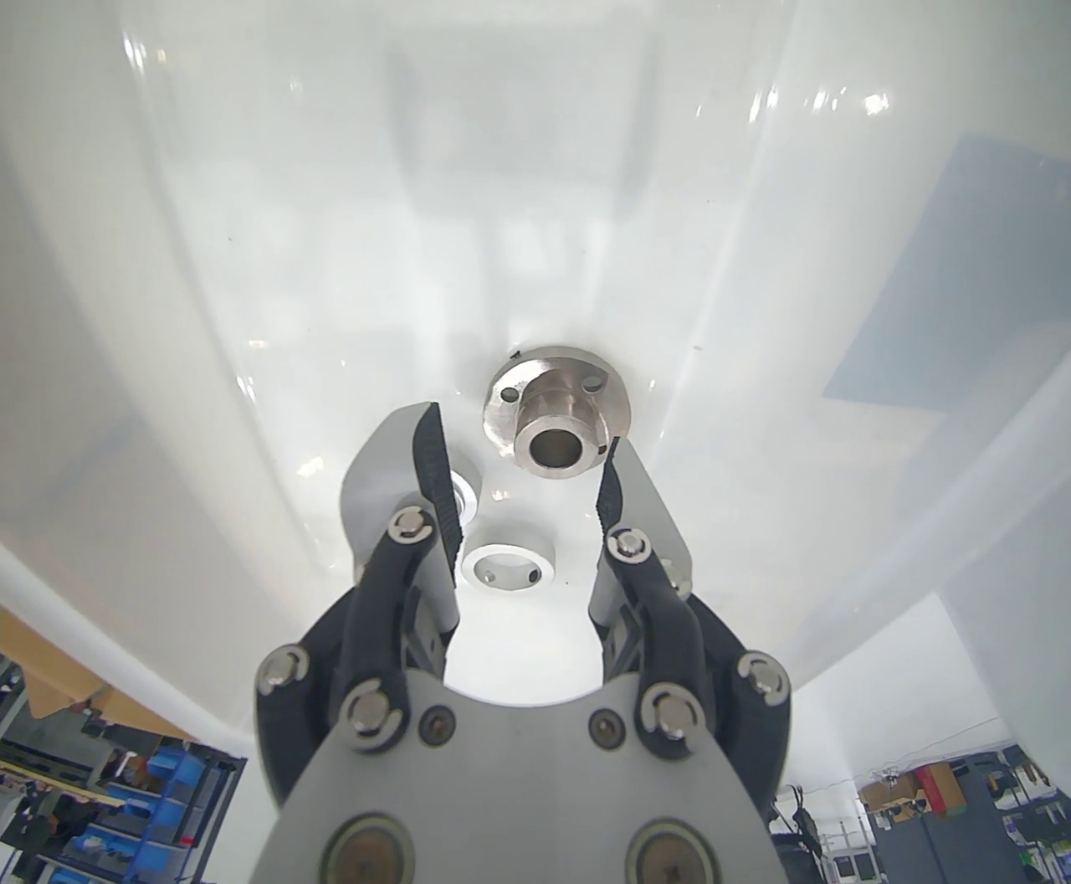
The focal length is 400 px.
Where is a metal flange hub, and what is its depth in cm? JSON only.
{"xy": [553, 414], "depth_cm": 13.0}
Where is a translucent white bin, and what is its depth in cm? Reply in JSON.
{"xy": [253, 209], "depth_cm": 11.8}
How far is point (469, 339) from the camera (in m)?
0.14
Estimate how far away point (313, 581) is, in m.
0.26
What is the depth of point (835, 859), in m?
3.71
